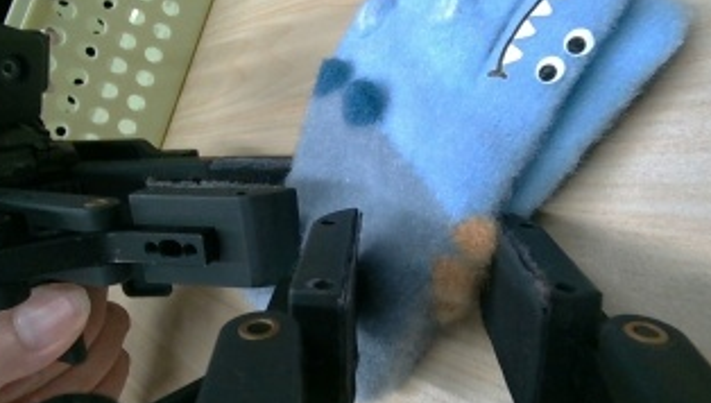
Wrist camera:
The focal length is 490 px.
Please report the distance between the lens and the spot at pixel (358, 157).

12.8 cm

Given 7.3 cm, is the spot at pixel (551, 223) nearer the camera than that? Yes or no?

no

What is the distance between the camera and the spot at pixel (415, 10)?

12.8 cm

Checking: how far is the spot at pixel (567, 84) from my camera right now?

9.7 cm

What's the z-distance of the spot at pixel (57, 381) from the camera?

17.0 cm

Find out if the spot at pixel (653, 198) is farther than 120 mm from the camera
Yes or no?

no

